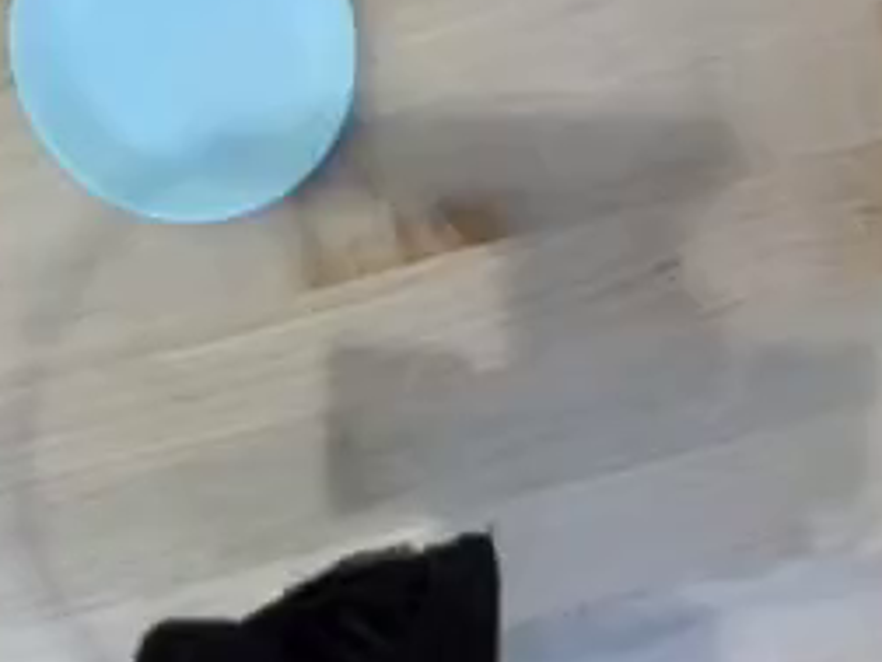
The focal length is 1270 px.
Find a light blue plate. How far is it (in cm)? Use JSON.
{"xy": [183, 36], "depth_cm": 43.1}
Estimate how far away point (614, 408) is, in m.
0.464
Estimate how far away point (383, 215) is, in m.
0.449
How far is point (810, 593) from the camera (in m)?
0.480
